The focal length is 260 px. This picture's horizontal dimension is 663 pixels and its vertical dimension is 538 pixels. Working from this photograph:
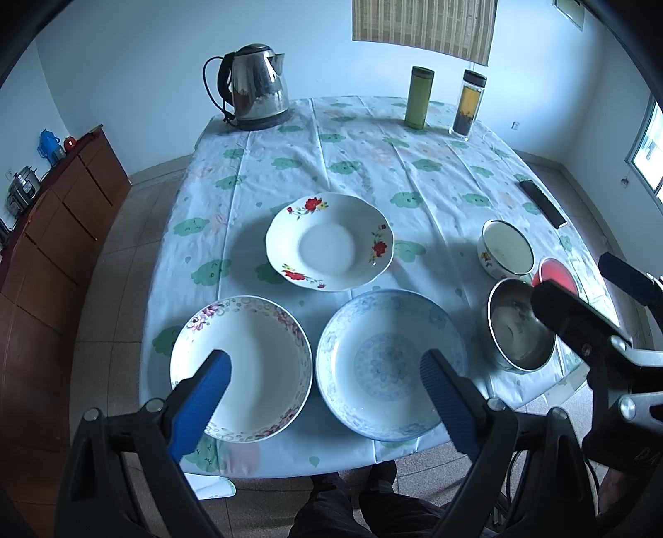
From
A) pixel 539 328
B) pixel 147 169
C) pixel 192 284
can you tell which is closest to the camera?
pixel 539 328

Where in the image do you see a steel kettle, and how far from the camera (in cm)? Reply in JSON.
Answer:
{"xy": [257, 82], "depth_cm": 49.0}

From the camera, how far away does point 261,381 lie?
0.280m

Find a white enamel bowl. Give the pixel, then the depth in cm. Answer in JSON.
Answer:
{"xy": [506, 253], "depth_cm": 36.6}

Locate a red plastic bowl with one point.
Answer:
(555, 273)

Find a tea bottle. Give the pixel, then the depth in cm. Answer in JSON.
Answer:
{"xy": [470, 102], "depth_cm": 47.3}

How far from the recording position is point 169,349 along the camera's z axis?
11.72 inches

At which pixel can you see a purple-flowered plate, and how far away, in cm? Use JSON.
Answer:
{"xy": [248, 363], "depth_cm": 29.1}

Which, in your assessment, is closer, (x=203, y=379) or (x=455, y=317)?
(x=203, y=379)

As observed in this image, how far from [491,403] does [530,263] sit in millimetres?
372

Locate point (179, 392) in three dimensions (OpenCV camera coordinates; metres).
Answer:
(-0.053, 0.040, 0.075)

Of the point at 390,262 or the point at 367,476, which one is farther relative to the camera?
the point at 367,476

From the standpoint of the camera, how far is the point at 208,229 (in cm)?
40.4

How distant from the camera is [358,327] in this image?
30.4 cm

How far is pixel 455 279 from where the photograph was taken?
1.134ft

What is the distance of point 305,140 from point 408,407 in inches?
22.98

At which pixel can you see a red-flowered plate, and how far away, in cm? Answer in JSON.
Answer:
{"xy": [329, 241], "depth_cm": 38.0}

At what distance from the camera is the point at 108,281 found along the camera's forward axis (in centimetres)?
131.6

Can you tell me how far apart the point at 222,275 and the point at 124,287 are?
149.6 centimetres

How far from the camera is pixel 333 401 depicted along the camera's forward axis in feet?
0.810

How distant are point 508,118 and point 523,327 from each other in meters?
2.706

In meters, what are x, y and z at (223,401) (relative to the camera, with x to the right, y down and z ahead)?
(-0.121, 0.143, 0.265)

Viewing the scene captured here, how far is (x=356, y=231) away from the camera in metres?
0.385
